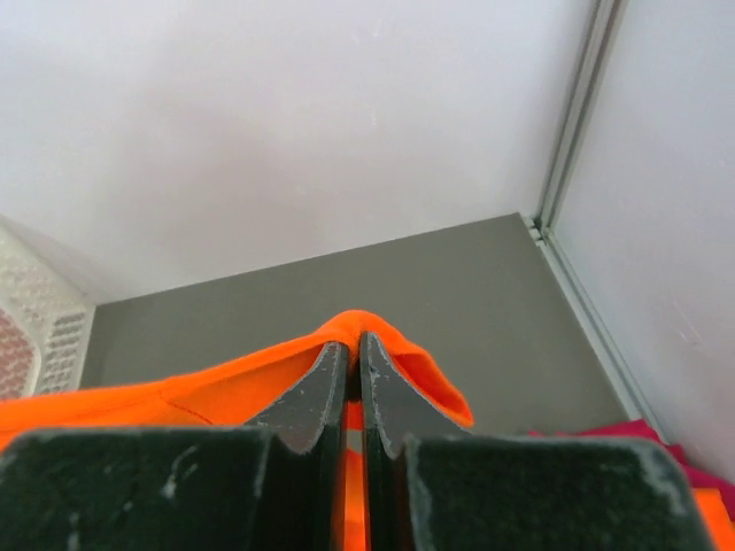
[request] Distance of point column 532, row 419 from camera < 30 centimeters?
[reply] no
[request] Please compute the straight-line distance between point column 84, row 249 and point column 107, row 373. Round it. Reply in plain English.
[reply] It comes to 21 centimeters.
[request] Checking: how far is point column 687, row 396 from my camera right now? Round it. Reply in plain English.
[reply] Somewhere near 57 centimeters.
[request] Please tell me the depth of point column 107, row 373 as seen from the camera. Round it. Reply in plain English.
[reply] Depth: 75 centimeters.
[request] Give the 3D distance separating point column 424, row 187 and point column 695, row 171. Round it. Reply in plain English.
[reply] Just about 38 centimeters.
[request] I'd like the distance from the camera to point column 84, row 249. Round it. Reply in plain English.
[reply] The depth is 72 centimeters.
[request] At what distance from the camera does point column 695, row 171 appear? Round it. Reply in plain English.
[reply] That's 48 centimeters.
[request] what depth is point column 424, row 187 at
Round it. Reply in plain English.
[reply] 75 centimeters.
